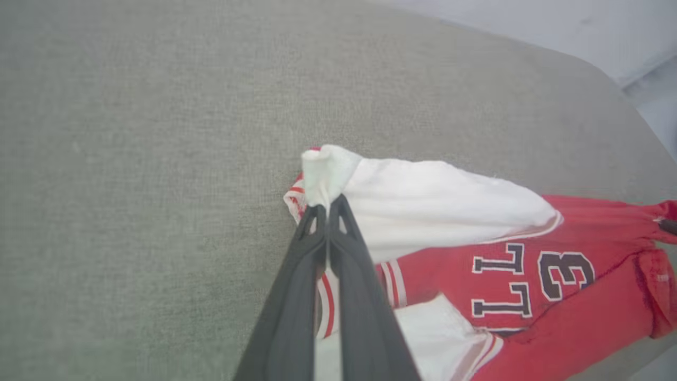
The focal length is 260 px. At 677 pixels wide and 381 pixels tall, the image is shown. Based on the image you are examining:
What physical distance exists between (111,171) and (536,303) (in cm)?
34.6

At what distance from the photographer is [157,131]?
0.19 metres

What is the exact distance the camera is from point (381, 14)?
0.34 metres

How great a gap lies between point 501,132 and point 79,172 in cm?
37.8

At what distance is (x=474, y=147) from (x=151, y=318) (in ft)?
0.98

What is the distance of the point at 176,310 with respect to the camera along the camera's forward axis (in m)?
0.15

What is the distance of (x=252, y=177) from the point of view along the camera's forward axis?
191mm

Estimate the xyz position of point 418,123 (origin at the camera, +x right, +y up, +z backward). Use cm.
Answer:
(8.2, 5.9, -26.0)

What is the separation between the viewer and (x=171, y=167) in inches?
7.03

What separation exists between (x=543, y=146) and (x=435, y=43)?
0.607 feet

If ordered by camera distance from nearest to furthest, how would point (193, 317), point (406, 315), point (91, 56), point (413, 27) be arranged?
point (193, 317) < point (406, 315) < point (91, 56) < point (413, 27)

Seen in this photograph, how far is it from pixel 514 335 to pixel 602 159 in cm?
29.2

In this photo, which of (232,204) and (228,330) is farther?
(232,204)

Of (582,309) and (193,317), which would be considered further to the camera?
(582,309)

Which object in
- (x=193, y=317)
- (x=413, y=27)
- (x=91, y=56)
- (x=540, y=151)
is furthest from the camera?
(x=413, y=27)

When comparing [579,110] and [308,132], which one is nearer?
[308,132]

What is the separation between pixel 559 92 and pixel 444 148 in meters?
0.27

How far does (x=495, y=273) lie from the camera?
0.714ft

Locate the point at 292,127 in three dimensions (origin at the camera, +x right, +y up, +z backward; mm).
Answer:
(-37, 46, -219)

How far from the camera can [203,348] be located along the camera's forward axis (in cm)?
14.4

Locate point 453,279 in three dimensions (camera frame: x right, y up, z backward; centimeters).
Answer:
(9.3, -7.8, -20.5)

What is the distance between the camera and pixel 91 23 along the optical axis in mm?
219

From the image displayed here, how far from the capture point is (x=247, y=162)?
0.20 meters
